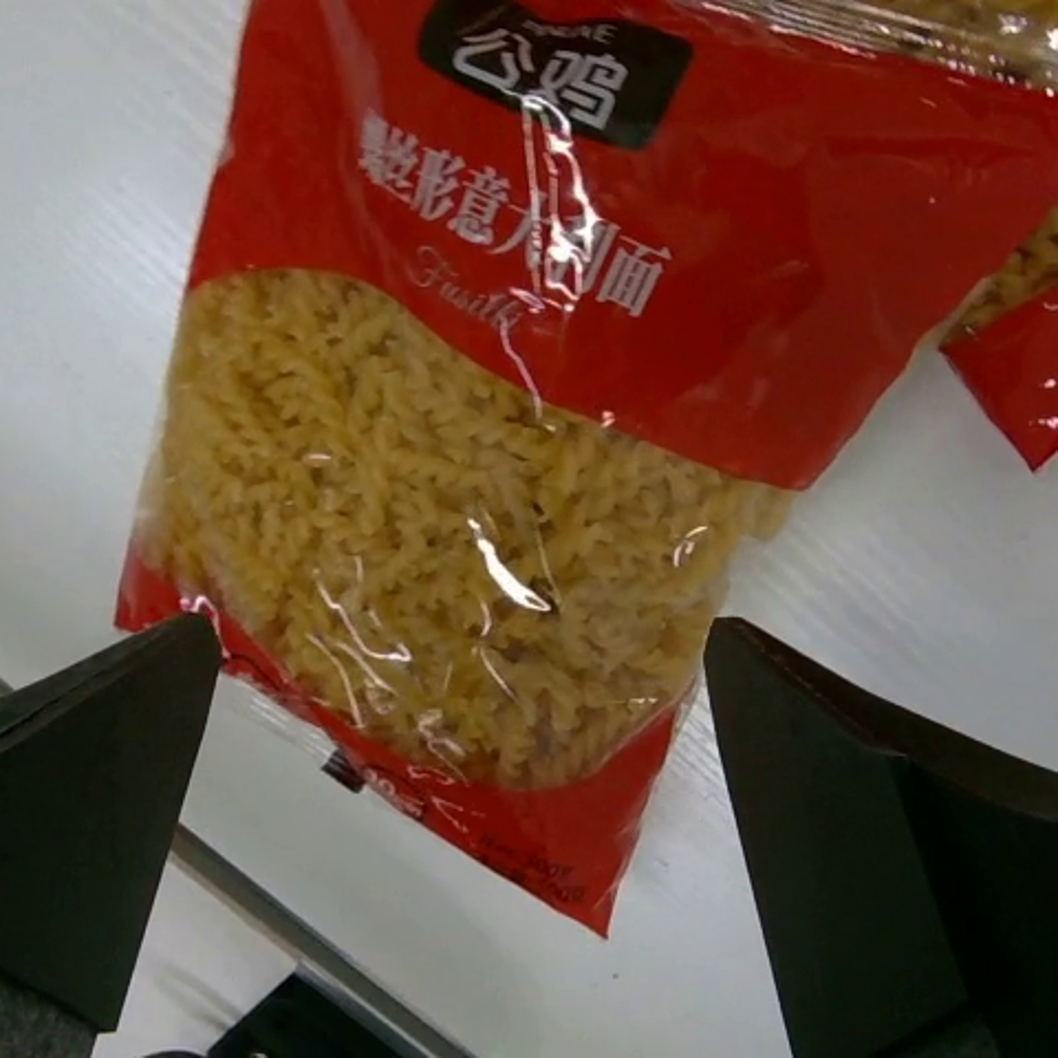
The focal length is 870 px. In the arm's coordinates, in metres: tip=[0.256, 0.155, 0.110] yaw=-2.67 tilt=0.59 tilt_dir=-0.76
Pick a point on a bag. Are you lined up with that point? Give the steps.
Bag: pixel (556, 285)
Where the gripper would land: (512, 542)
Error right in the picture ≈ 0.011 m
Error up in the picture ≈ 0.056 m
Picture right, in the arm's axes = (cos(yaw), sin(yaw)) = (cos(-2.67), sin(-2.67)) = (-0.891, -0.454)
Picture up, in the arm's axes = (-sin(yaw), cos(yaw)) = (0.454, -0.891)
Move = error right × picture right + error up × picture up = 0.011 × (-0.891, -0.454) + 0.056 × (0.454, -0.891) = (0.016, -0.055) m
Goal = tip + move = (0.256, 0.155) + (0.016, -0.055) = (0.272, 0.100) m
Length of the move = √(0.016² + (-0.055)²) = 0.057 m
Lined up (within 0.02 m)? 0.057 ≥ 0.02, so no
